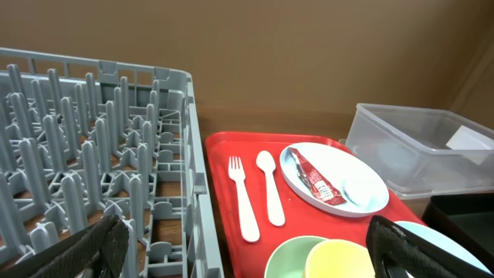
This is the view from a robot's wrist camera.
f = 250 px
Give the yellow cup's location relative to the fingertip point as (x, y, z) in mm; axes follow the camera with x right, y down, z forward. -> (75, 63, 106)
